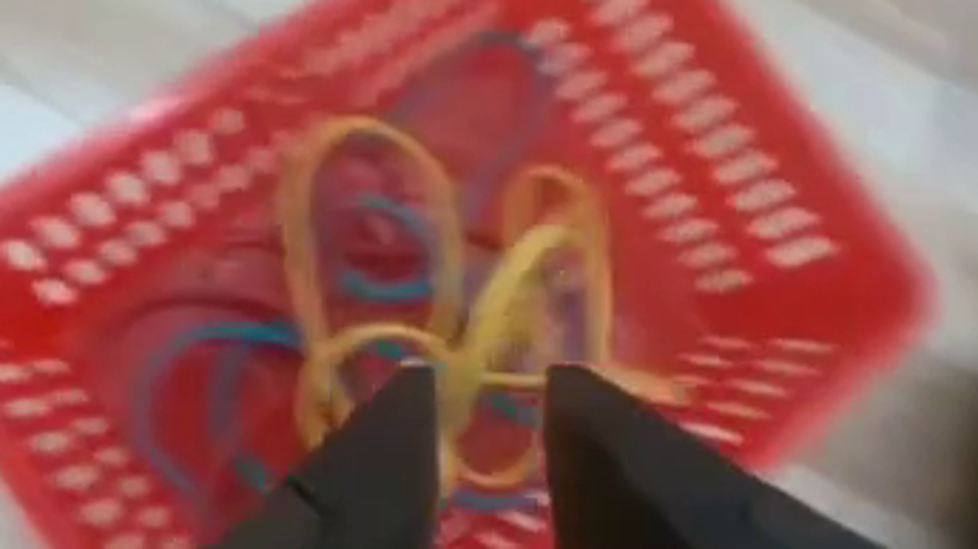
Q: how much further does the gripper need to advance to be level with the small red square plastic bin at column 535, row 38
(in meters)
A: 0.128 m in the pointing direction.
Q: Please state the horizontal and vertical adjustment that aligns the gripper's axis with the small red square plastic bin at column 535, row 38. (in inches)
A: Shift 0.8 in to the right and 0.9 in up.
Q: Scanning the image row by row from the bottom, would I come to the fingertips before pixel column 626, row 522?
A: No.
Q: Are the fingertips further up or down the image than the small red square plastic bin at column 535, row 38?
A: In the image, the fingertips appear further down.
